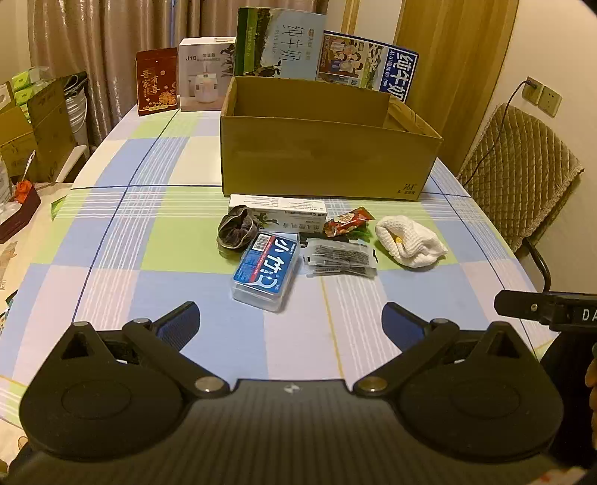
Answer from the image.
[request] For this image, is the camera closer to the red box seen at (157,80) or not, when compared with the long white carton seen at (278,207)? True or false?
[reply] False
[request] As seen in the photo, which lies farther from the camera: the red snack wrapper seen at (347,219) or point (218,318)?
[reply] The red snack wrapper seen at (347,219)
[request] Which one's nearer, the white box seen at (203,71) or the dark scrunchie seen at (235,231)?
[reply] The dark scrunchie
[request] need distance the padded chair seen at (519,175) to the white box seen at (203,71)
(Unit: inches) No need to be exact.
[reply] 40 in
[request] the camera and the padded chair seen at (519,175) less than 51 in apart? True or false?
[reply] True
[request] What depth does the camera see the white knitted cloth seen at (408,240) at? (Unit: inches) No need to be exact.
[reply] 13 in
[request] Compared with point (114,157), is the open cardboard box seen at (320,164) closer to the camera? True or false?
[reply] True
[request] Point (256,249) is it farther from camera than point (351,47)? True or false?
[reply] False
